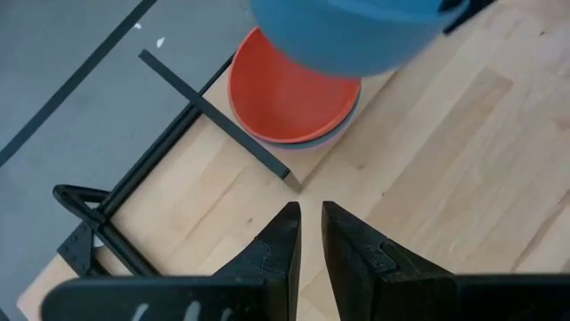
fingertip advance needed to reach the orange-red bowl at (289, 94): 258 mm
end effector lateral offset to the orange-red bowl at (289, 94): 8 mm left
vertical aim offset for the orange-red bowl at (289, 94), gripper frame: 15 mm up
